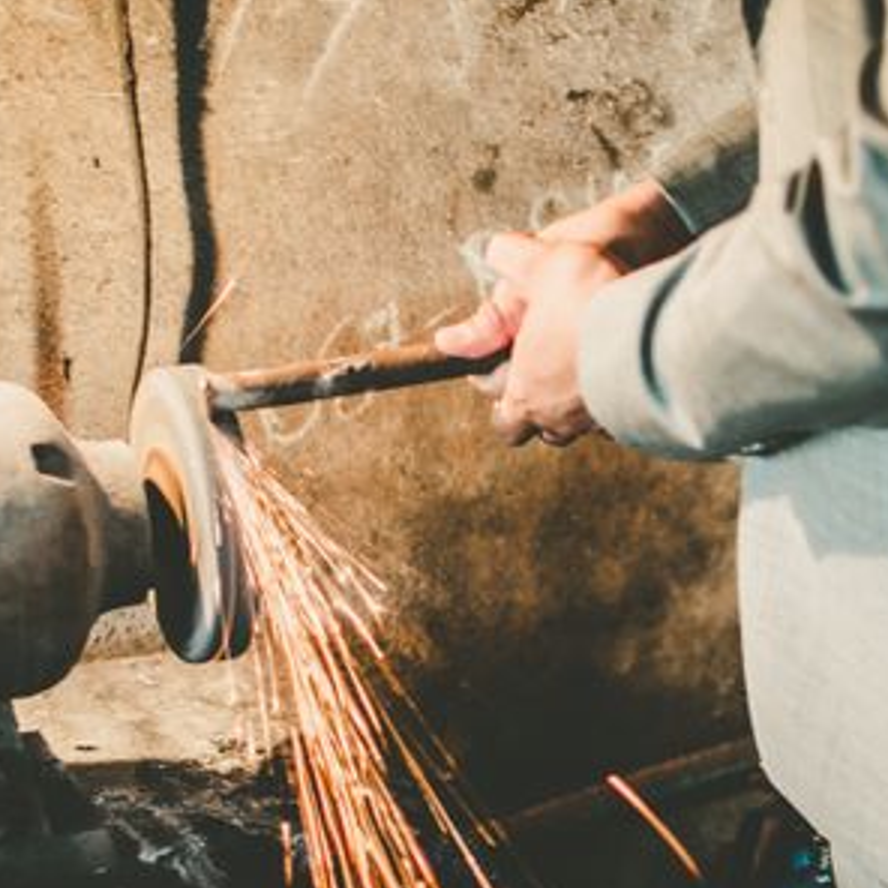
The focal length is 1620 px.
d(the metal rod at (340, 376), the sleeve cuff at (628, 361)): 27.0 cm
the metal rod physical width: 2.7 cm
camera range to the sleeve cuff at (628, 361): 99.0 cm
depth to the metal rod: 117.3 cm
